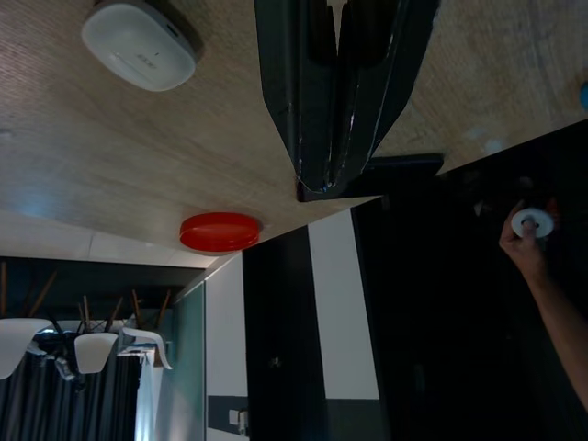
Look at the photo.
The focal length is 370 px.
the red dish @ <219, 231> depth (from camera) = 551 mm.
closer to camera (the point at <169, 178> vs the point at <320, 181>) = The point at <320, 181>.
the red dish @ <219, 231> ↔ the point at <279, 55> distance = 500 mm.
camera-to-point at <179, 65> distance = 218 mm.
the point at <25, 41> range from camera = 211 mm.
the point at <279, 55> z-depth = 65 mm.
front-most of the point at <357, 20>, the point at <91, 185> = The point at <357, 20>.
